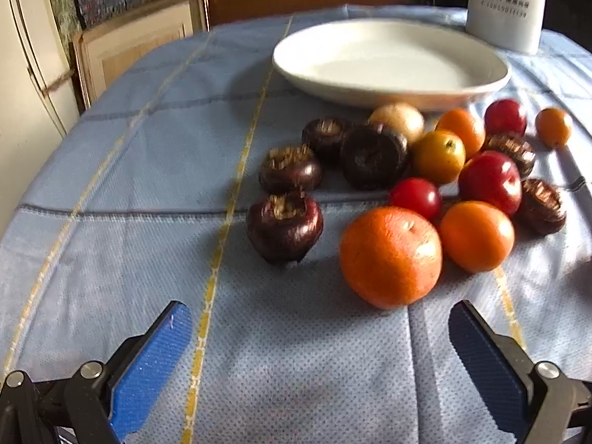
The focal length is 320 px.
Told to pick the object farther right in the photo, which should the robot choose: the dark chestnut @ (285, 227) or the tangerine @ (390, 252)?
[A] the tangerine
[B] the dark chestnut
-> A
If this image were projected onto a thin translucent screen, which side of the tangerine @ (390, 252) would the dark chestnut seem to be on, right or left, to someone standing beside the projector?
[A] left
[B] right
-> A
